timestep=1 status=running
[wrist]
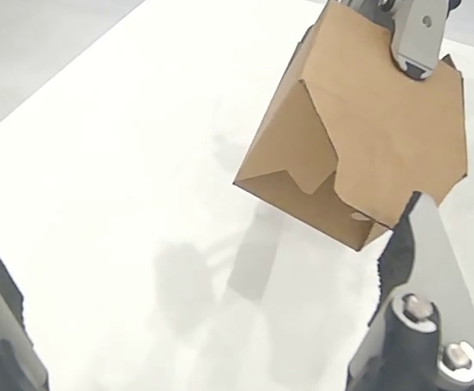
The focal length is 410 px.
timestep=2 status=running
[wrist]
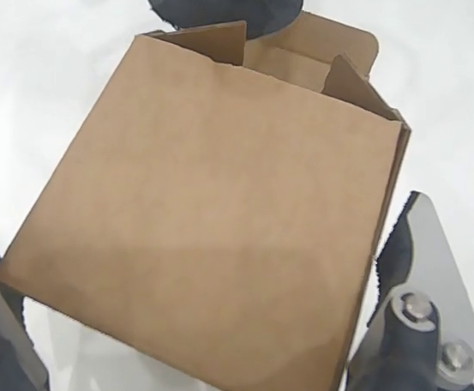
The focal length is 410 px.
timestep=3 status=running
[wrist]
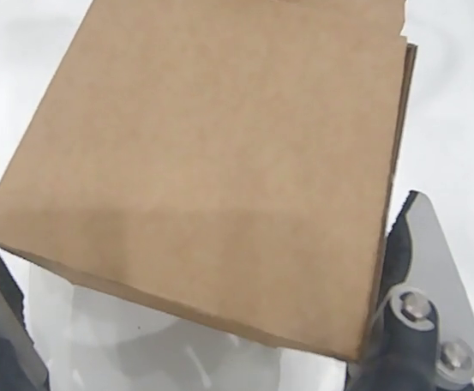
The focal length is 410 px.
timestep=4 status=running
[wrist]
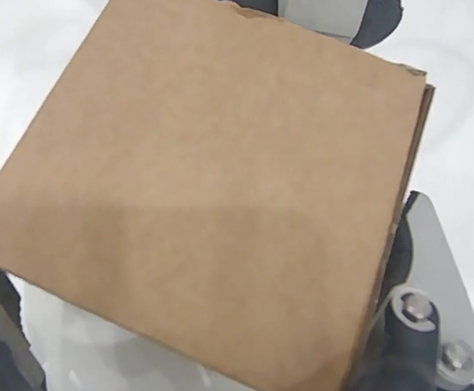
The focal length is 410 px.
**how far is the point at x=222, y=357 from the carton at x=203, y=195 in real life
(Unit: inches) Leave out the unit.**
1.2

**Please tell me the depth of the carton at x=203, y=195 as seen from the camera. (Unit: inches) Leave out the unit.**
3.4

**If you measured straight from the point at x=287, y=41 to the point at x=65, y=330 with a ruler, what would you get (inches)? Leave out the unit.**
5.0

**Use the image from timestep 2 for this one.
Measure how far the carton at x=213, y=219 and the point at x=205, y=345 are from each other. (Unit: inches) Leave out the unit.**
1.1

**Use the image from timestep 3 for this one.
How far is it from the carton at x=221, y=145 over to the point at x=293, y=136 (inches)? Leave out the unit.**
0.7

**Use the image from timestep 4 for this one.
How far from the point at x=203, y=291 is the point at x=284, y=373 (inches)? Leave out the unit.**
0.9

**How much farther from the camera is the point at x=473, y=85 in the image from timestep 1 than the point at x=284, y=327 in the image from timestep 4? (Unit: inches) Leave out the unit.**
20.2

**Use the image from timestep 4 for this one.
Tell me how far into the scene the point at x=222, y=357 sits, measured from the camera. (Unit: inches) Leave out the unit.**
3.0

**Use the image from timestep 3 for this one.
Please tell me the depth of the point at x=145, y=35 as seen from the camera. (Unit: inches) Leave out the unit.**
4.1

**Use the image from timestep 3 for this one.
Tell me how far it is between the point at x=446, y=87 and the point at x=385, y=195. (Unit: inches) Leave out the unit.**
5.6

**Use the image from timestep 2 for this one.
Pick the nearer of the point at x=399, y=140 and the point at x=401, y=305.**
point at x=401, y=305

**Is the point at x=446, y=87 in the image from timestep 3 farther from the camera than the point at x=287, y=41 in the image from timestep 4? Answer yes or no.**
yes

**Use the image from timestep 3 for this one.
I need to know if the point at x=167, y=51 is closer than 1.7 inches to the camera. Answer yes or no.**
no

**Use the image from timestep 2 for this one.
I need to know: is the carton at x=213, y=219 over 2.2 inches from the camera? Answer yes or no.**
yes

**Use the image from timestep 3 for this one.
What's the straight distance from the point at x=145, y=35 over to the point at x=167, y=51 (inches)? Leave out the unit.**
0.3

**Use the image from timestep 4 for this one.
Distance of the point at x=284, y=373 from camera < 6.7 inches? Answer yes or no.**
yes

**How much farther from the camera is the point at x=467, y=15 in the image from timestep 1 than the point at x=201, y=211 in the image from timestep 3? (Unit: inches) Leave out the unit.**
83.4

